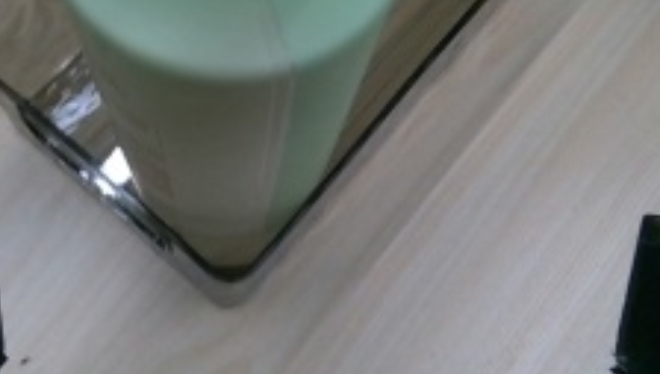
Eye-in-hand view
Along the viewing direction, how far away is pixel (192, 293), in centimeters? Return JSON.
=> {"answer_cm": 29.2}
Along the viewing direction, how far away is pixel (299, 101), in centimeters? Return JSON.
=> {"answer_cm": 14.6}
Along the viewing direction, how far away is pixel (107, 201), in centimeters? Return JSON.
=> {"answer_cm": 26.6}
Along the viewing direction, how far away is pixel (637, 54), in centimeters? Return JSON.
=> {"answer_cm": 37.1}
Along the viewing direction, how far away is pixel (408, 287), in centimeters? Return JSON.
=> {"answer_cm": 30.9}
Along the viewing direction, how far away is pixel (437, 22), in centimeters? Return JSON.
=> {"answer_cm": 35.8}
